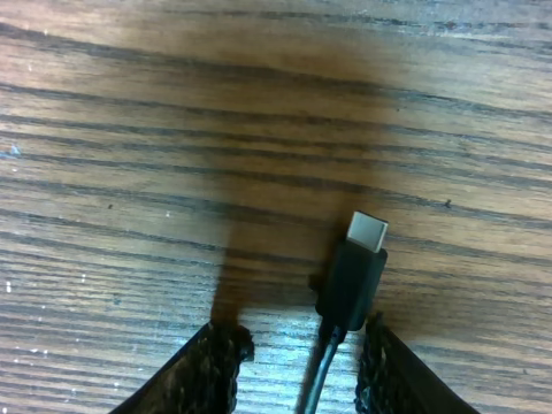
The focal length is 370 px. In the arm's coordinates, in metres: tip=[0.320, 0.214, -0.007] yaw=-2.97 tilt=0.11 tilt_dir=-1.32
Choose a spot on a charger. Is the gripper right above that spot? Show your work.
Charger: pixel (349, 286)
Where the gripper would land: (302, 334)
Error right in the image ≈ 0.011 m
Error up in the image ≈ 0.018 m
Image right, in the arm's axes = (cos(yaw), sin(yaw)) = (cos(-2.97), sin(-2.97)) = (-0.985, -0.171)
Image up, in the arm's axes = (-sin(yaw), cos(yaw)) = (0.171, -0.985)
Move = error right × image right + error up × image up = 0.011 × (-0.985, -0.171) + 0.018 × (0.171, -0.985) = (-0.008, -0.020) m
Target = tip + move = (0.320, 0.214) + (-0.008, -0.020) = (0.312, 0.194) m
Distance to move = √((-0.008)² + (-0.020)²) = 0.022 m
Lined up (within 0.02 m)? 0.022 ≥ 0.02, so no
